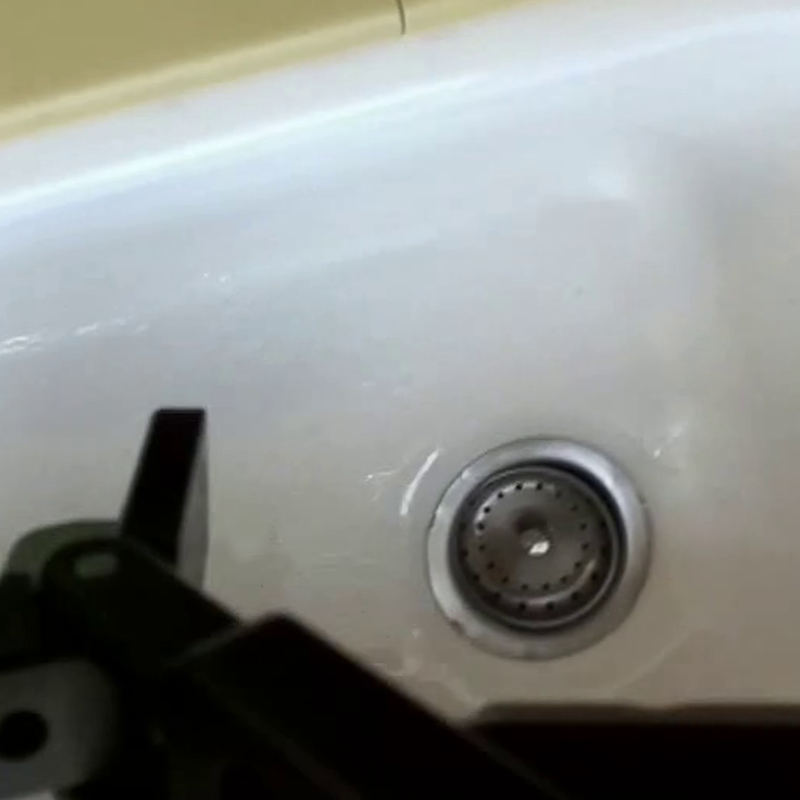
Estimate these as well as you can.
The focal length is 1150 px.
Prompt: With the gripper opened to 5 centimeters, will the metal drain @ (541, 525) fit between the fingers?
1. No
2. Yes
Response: 1.

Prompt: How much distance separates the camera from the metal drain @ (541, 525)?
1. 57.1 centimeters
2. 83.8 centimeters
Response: 1.

